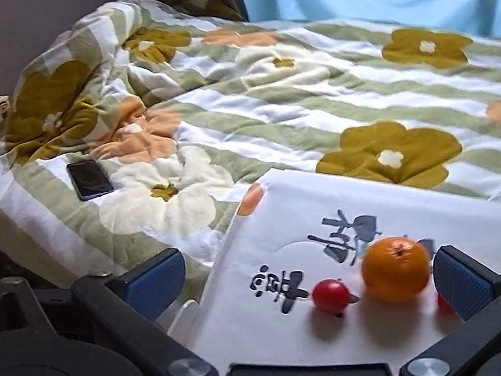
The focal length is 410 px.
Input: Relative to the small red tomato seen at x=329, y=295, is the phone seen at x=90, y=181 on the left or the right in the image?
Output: Left
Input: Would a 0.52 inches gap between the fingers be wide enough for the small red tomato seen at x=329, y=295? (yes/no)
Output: No
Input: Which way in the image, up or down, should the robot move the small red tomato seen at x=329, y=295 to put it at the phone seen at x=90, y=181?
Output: Up
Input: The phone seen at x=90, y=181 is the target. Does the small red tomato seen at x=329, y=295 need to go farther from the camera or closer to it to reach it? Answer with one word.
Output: Farther
